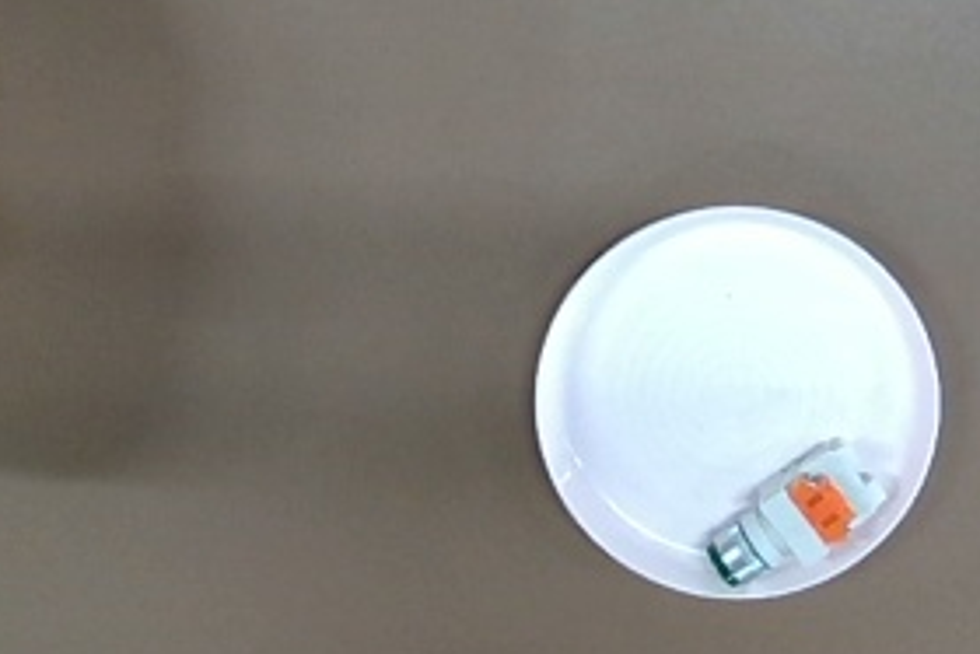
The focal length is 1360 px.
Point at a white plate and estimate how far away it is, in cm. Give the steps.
Position in the image: (736, 337)
Edge pixels: (537, 402), (939, 402)
Apparent size = 939 - 537 = 402 px
Real size ≈ 18.5 cm
Distance from the camera = focal length * real size / apparent size = 1360 * 18.5 / 402 = 62.6 cm
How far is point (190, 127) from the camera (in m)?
0.635
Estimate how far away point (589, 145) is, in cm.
62.5
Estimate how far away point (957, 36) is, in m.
0.609
